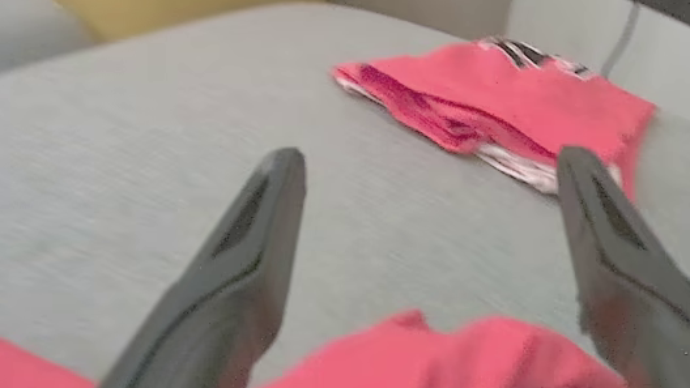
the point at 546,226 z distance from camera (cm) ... 33.9
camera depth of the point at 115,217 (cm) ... 29.6
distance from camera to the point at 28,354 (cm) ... 18.9
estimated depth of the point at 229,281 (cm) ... 8.1
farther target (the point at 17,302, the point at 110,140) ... point at 110,140
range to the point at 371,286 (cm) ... 27.9
